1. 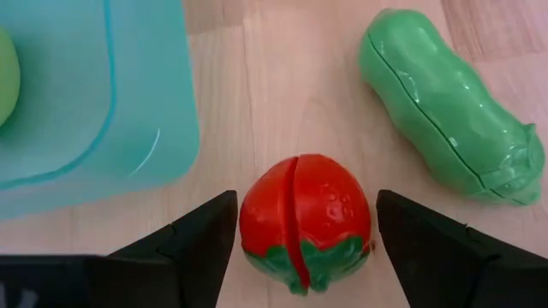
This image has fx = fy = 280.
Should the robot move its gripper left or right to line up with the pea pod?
Right
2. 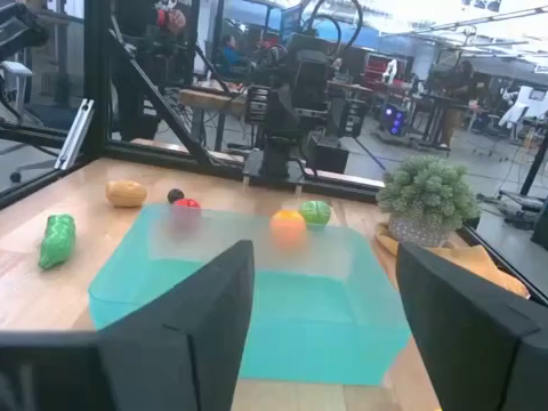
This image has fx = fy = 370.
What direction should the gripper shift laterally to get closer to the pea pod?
Left
